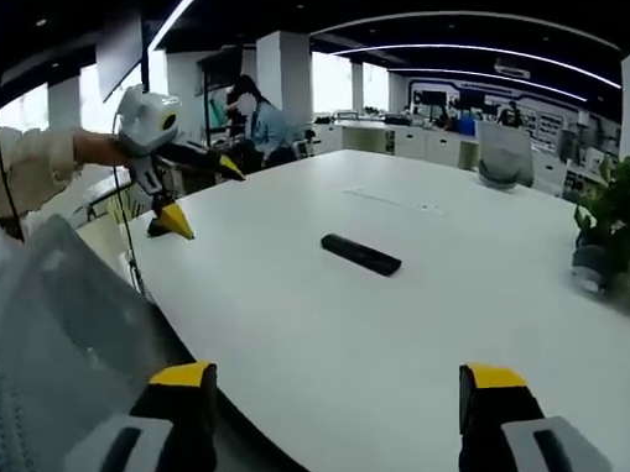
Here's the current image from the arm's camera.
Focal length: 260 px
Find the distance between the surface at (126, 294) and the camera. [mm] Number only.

300

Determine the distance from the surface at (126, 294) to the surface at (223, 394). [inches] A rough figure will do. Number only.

8

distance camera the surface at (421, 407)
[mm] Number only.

196

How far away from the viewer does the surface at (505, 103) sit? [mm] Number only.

4021

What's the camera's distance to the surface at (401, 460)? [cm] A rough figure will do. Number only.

15

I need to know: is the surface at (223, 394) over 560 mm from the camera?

no

